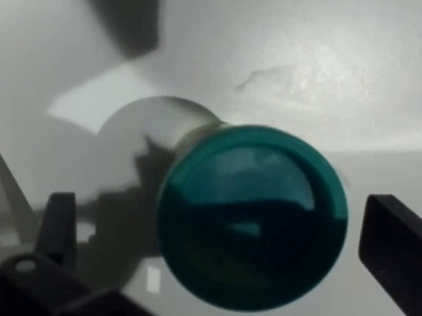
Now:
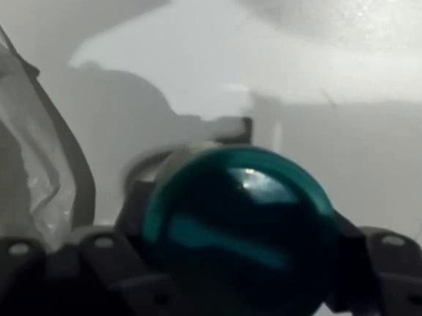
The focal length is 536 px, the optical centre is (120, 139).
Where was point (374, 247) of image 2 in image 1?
on the gripper
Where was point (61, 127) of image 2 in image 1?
[15, 197]
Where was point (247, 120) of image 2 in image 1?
hidden
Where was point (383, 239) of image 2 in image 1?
on the gripper
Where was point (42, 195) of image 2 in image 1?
out of view
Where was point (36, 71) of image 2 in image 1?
out of view
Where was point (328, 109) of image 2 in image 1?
hidden
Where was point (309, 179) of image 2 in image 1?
moved
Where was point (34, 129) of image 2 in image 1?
out of view
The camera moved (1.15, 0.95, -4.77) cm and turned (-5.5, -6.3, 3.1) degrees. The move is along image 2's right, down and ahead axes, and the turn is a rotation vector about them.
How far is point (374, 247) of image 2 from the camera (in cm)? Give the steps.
Same point in image 1: it moves with the camera, so can't triangulate
Depth ≈ 12.5 cm
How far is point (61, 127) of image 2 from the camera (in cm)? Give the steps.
Same point in image 1: (15, 197)
Lens distortion: small
Without the rotation = (15, 197) rotated by (5.5, 6.3, -3.1) degrees = (77, 149)
Shift in y = 149 − 127 = 22 px
Pixels from centre = 149 − 139 = 10 px
Depth = (focal length × move down − pixels from centre × move ahead) / shift = (536 × 0.95 − 10 × (-4.77)) / 22 = (509.2 − (-47.7)) / 22 = 556.9 / 22 = 25.3 cm
